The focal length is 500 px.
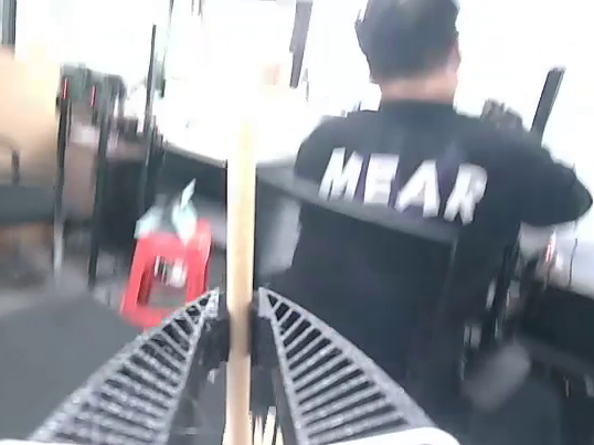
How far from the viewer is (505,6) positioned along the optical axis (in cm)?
171.2

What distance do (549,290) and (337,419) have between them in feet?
4.78

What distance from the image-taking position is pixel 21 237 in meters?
2.03

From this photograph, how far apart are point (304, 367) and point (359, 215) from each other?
68.6 cm

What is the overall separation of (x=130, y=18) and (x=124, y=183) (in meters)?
0.80

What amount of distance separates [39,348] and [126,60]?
1.99 metres

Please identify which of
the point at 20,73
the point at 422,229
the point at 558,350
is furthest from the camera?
the point at 20,73

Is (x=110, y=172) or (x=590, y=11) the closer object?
(x=590, y=11)

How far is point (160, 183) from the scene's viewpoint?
210.3 centimetres

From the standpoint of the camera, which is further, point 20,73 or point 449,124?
point 20,73

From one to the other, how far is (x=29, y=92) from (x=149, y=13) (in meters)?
0.71

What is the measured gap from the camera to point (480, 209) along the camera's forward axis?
76.0 centimetres

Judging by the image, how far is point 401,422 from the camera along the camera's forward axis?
0.09m

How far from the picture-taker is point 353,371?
0.10 meters

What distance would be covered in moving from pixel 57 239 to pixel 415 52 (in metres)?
1.44

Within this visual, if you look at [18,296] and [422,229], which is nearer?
[422,229]

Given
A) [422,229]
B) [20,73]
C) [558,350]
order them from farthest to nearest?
[20,73] > [558,350] > [422,229]

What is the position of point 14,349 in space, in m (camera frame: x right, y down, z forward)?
(-0.321, 0.144, 0.558)

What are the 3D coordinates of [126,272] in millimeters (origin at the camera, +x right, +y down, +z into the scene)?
(-708, 207, 2051)

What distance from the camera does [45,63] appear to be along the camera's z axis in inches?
74.30

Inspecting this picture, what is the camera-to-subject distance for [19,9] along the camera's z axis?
6.765ft

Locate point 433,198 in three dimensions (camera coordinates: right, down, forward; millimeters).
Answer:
(205, -37, 767)

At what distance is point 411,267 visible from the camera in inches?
30.10
